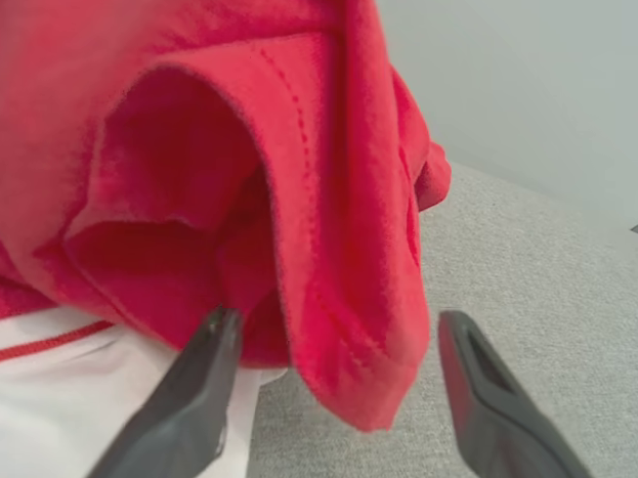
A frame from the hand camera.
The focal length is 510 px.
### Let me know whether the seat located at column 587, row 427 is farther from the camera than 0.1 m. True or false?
true

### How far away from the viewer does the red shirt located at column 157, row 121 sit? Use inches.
I'd say 3.7 in.

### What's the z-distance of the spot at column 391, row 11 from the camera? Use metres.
It's about 0.553 m away.

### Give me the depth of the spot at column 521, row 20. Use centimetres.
59.7 cm.

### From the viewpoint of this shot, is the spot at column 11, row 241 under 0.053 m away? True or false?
false

